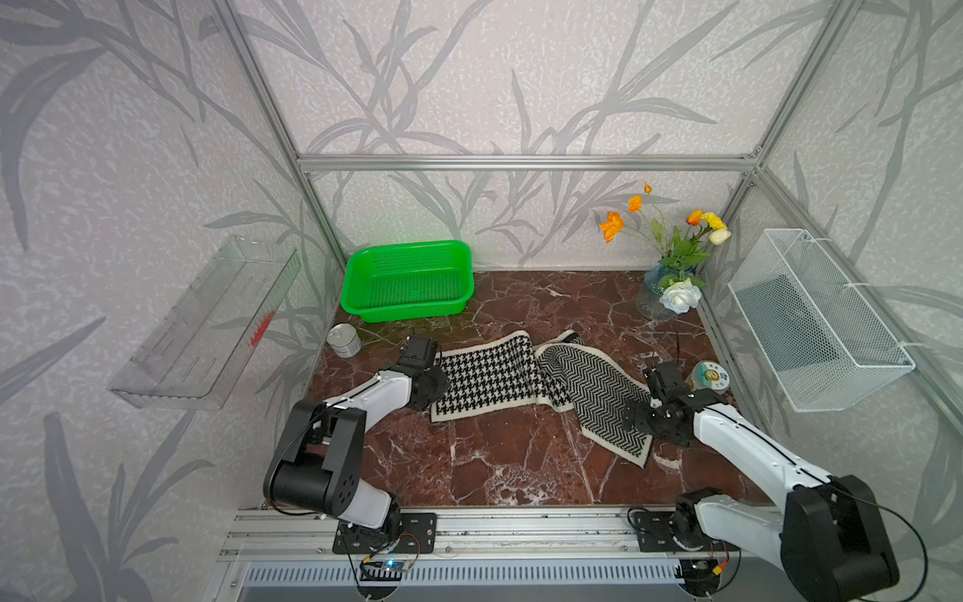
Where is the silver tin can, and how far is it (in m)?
(345, 340), 0.987 m
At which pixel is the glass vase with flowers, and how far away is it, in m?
(670, 284), 0.838 m
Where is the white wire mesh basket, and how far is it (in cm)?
(809, 342), 87.4 cm
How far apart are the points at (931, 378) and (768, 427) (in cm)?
43.1
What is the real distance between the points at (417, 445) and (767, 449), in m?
0.689
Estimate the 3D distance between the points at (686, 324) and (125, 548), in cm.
127.2
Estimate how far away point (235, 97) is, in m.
0.776
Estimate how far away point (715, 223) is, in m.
0.918
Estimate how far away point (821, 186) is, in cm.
79.8
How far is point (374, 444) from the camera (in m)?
0.875
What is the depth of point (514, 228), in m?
1.158
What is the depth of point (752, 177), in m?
0.972
